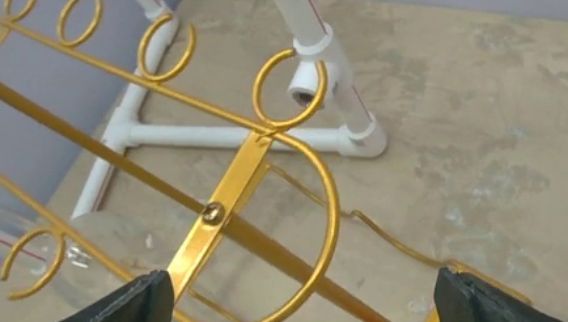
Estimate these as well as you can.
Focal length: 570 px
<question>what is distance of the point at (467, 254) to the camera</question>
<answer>Around 50.3 centimetres.</answer>
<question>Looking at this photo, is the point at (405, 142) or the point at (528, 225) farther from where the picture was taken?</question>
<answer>The point at (405, 142) lies farther out.</answer>
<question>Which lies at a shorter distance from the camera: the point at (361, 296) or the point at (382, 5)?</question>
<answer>The point at (361, 296) is closer.</answer>
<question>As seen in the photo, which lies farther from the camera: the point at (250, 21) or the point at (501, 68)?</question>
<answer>The point at (250, 21), by depth.</answer>
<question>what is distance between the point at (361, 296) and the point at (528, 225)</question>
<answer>They're about 16.3 centimetres apart.</answer>
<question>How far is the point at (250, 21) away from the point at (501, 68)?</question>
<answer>~35.8 centimetres</answer>
